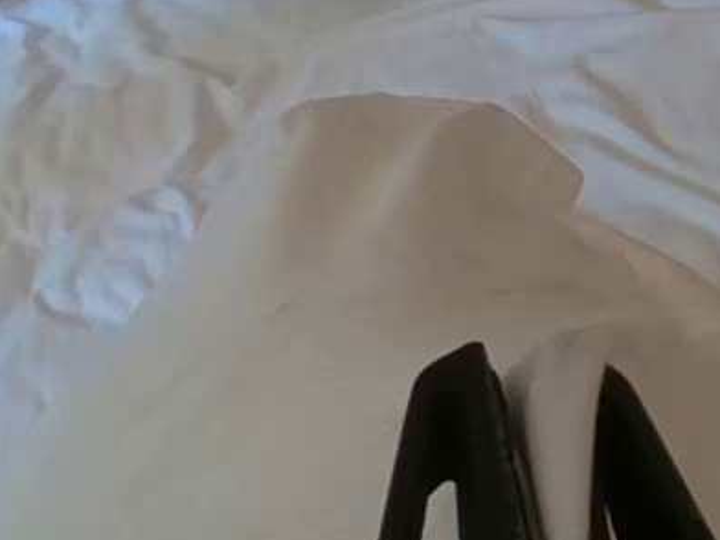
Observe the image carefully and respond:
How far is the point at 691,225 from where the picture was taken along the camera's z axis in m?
0.665

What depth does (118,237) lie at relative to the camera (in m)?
0.830

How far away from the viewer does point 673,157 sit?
27.91 inches

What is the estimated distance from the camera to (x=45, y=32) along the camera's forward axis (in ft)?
3.487

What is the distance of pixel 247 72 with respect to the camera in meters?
0.923

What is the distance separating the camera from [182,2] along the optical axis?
1.027m

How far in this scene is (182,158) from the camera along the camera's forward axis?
34.34 inches

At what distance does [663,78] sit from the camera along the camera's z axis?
76.3 cm
